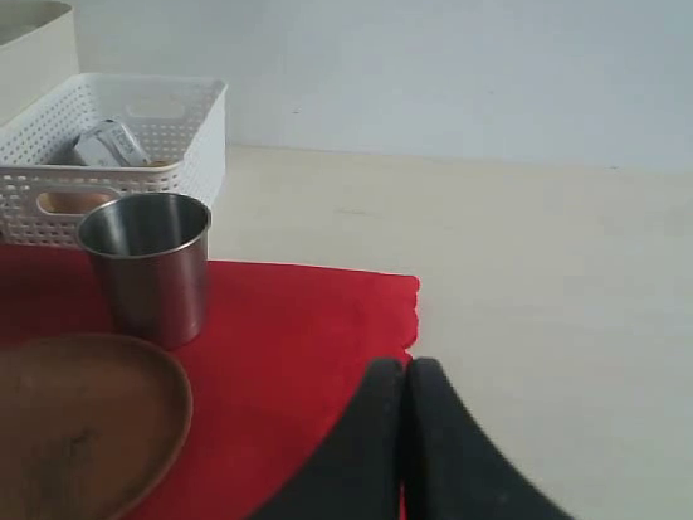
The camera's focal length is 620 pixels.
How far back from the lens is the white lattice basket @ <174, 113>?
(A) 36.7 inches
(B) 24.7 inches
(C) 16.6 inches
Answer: (B) 24.7 inches
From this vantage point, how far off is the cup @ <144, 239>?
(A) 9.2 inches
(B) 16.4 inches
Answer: (B) 16.4 inches
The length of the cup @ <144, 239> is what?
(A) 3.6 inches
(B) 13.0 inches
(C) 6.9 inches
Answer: (A) 3.6 inches
